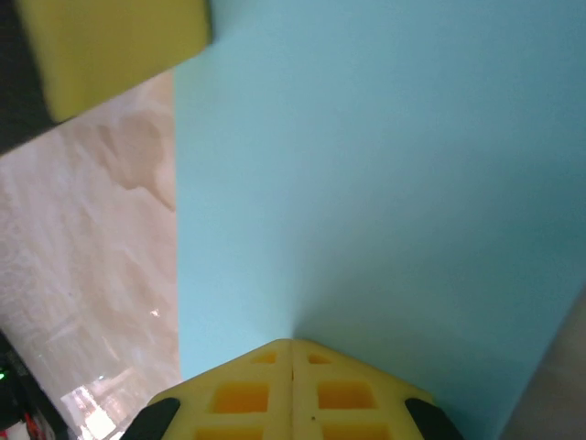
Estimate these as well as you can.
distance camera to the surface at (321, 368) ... 2.9in.
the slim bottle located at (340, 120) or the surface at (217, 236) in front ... No slim bottle visible.
